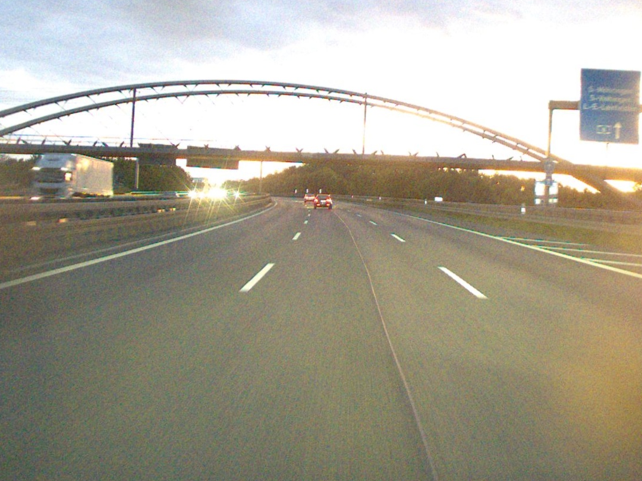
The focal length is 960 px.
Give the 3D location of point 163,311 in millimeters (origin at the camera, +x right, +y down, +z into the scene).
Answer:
(-2041, 876, 12687)

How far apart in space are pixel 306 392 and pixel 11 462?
8.50ft

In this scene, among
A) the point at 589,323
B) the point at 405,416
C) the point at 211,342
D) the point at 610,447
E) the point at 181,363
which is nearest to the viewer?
the point at 610,447

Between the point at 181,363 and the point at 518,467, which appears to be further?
the point at 181,363

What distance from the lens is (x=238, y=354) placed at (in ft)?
30.9

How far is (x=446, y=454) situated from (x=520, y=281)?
11.8 m

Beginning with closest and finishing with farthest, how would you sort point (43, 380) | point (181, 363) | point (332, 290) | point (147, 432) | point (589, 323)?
point (147, 432)
point (43, 380)
point (181, 363)
point (589, 323)
point (332, 290)

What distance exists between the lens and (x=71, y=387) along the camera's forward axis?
7.74m

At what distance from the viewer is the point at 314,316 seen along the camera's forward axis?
40.6 feet

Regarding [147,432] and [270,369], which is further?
[270,369]

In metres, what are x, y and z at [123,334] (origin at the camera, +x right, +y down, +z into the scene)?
(-2.17, 0.97, 10.76)

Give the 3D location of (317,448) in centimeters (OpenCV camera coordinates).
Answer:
(-2, 121, 593)

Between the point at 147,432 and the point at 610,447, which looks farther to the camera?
the point at 147,432

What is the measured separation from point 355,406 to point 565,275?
12.5 meters

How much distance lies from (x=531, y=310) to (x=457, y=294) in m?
2.17

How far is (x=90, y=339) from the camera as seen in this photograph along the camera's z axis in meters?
10.3

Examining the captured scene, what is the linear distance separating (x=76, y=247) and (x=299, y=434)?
2133 centimetres

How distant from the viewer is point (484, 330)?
10973 millimetres

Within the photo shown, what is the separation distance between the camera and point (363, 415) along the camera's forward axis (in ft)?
22.2

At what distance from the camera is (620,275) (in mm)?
18716

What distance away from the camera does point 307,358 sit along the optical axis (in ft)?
29.8

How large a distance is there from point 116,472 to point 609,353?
5.55 metres

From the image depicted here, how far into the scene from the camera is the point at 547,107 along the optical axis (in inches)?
2491
